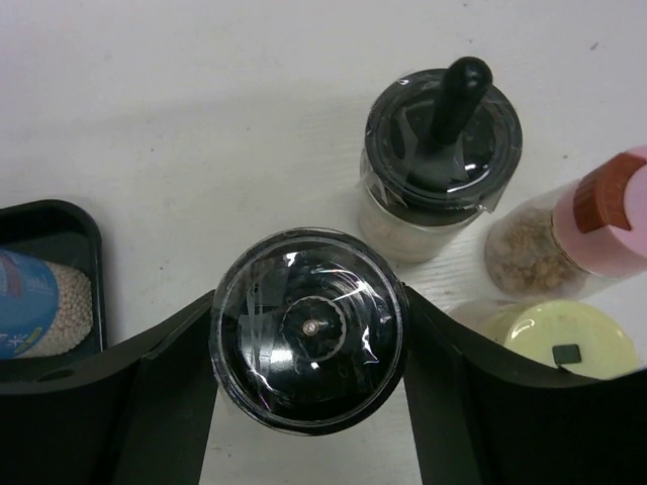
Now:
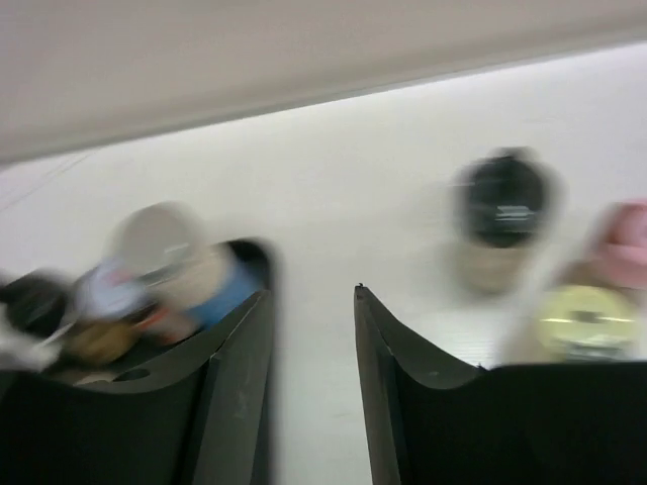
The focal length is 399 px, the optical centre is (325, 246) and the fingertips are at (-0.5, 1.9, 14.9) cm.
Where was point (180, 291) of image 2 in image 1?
out of view
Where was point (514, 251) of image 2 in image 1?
[452, 226]
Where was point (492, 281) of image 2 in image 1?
[417, 254]
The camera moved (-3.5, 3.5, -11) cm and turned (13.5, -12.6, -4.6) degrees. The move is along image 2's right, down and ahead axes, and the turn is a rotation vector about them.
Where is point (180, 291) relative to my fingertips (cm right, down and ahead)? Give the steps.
Same point in image 1: out of view, so can't triangulate
Estimated depth ≈ 28.5 cm
Right of the camera = (x - centre x) · depth / focal length = (180 - 325) · 28.5 / 399 = -10.4 cm
Down from the camera = (y - centre y) · depth / focal length = (291 - 246) · 28.5 / 399 = 3.2 cm
From the fingertips = (right, down, depth) - fingertips = (-10.4, 3.2, 28.5) - (-0.5, 1.9, 14.9) = (-9.9, 1.3, 13.6) cm
Between the fingers? no
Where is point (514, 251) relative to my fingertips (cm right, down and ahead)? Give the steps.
Same point in image 1: (452, 226)
Lens distortion: small
With the camera's turn undone = (452, 226) rotated by (-13.5, 12.6, 4.6) degrees = (559, 340)
Disparity in y = 340 - 251 = 89 px
Pixels from centre = 340 - 246 = 94 px
Depth = (focal length · move down - pixels from centre · move ahead) / disparity = (399 · 3.5 - 94 · (-11)) / 89 = (1396.5 - (-1034)) / 89 = 2430.5 / 89 = 27.3 cm
Right of the camera = (x - centre x) · depth / focal length = (514 - 325) · 27.3 / 399 = 12.9 cm
Down from the camera = (y - centre y) · depth / focal length = (251 - 246) · 27.3 / 399 = 0.3 cm
From the fingertips = (right, down, depth) - fingertips = (12.9, 0.3, 27.3) - (-0.5, 1.9, 14.9) = (13.4, -1.6, 12.4) cm
Between the fingers? no
